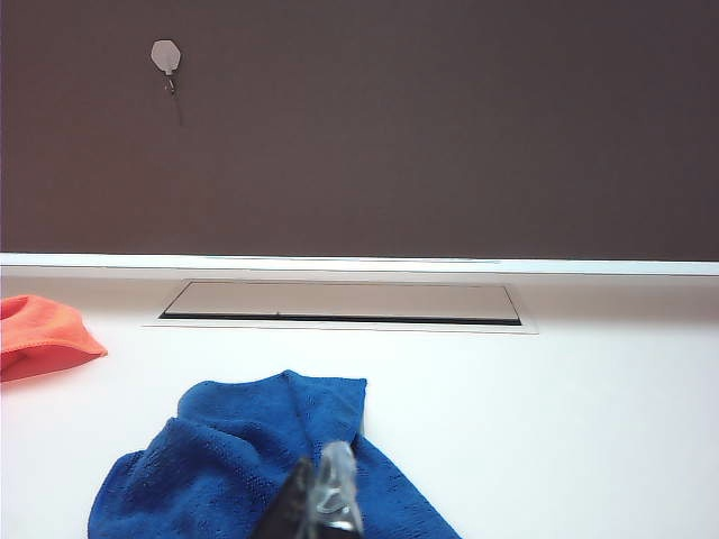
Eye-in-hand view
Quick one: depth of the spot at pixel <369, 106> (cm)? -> 56.2 centimeters.
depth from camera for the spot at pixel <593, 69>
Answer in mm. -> 539 millimeters.
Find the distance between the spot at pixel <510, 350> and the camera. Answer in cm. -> 47.2 centimeters.
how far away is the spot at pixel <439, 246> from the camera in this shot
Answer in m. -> 0.628 meters.
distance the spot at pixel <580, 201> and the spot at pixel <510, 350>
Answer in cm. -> 23.1 centimeters.
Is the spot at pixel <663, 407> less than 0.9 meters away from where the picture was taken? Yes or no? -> Yes.
